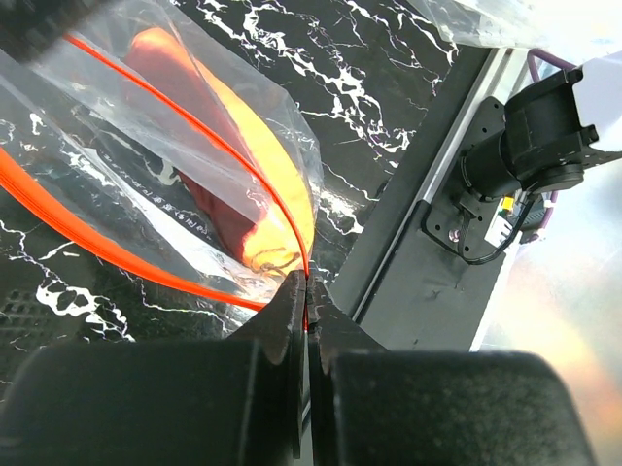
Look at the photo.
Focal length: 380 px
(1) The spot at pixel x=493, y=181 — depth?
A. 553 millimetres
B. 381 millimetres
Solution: B. 381 millimetres
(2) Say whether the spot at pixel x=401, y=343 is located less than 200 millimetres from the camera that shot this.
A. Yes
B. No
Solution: B. No
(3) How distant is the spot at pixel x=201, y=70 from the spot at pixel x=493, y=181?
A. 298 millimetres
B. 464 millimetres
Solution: A. 298 millimetres
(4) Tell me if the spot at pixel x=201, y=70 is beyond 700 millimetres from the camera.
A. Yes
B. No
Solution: B. No
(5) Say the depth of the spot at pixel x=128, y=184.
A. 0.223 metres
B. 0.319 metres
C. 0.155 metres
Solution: B. 0.319 metres
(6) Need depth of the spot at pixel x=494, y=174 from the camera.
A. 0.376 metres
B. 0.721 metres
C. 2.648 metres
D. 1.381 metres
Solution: A. 0.376 metres
